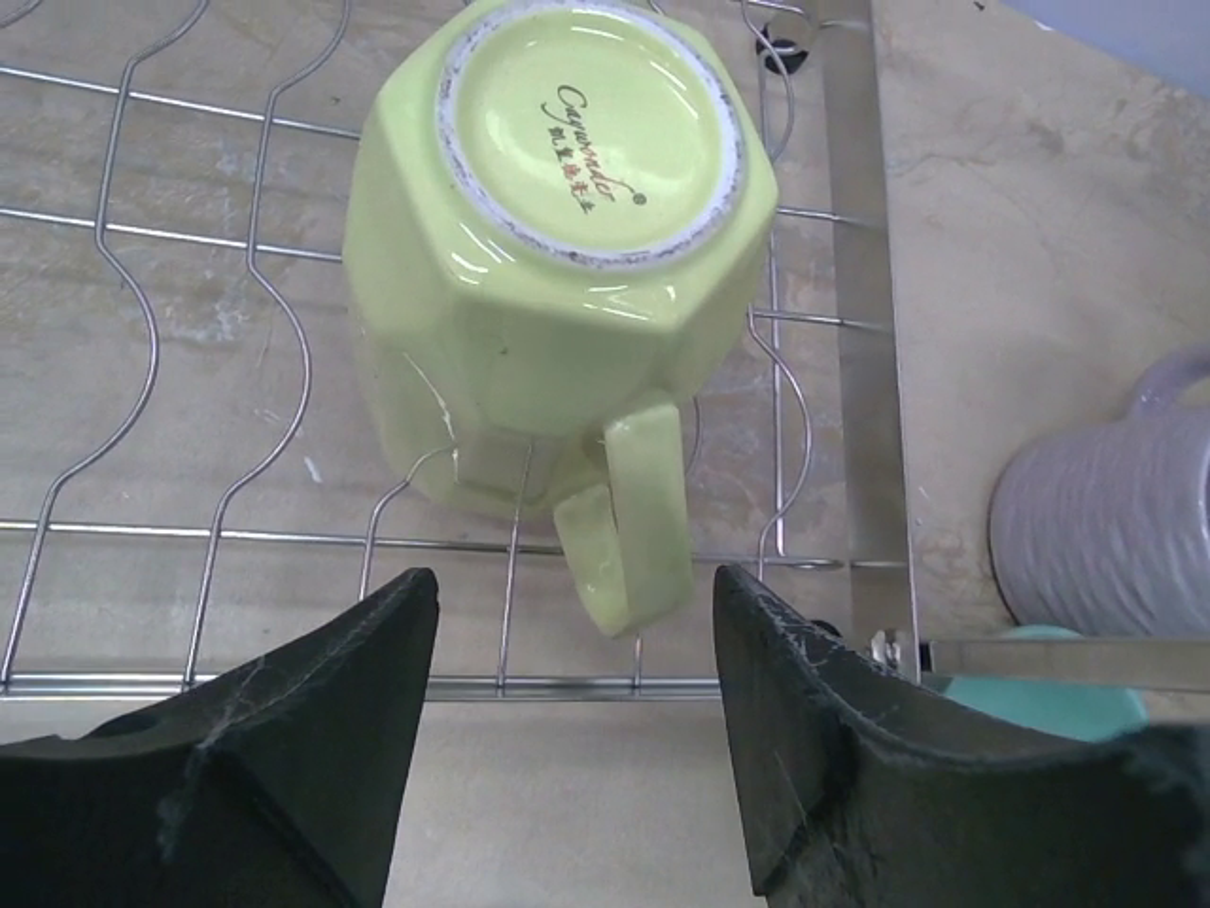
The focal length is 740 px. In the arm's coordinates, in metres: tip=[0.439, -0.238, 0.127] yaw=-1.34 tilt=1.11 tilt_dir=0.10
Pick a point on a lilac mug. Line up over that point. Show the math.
Lilac mug: pixel (1099, 509)
Where the gripper would land: (504, 613)
Offset right in the picture ≈ 0.202 m
Offset up in the picture ≈ 0.036 m
Picture right, in the arm's axes = (cos(yaw), sin(yaw)) = (cos(-1.34), sin(-1.34)) = (0.229, -0.973)
Picture up, in the arm's axes = (-sin(yaw), cos(yaw)) = (0.973, 0.229)
Move = offset right × picture right + offset up × picture up = 0.202 × (0.229, -0.973) + 0.036 × (0.973, 0.229) = (0.081, -0.188) m
Goal = tip + move = (0.439, -0.238) + (0.081, -0.188) = (0.520, -0.426) m
Length of the move = √(0.081² + (-0.188)²) = 0.205 m
Lined up before the move (within 0.02 m)? 0.205 ≥ 0.02, so no
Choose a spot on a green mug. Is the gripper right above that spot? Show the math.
Green mug: pixel (564, 197)
Where the gripper would land: (504, 613)
Offset right in the picture ≈ -0.014 m (measured in the arm's xy plane; from this camera angle, the point appears right of the landing spot)
Offset up in the picture ≈ 0.049 m
Picture right, in the arm's axes = (cos(yaw), sin(yaw)) = (cos(-1.34), sin(-1.34)) = (0.229, -0.973)
Picture up, in the arm's axes = (-sin(yaw), cos(yaw)) = (0.973, 0.229)
Move = offset right × picture right + offset up × picture up = -0.014 × (0.229, -0.973) + 0.049 × (0.973, 0.229) = (0.044, 0.025) m
Goal = tip + move = (0.439, -0.238) + (0.044, 0.025) = (0.483, -0.213) m
Length of the move = √(0.044² + 0.025²) = 0.051 m
Lined up (within 0.02 m)? 0.051 ≥ 0.02, so no
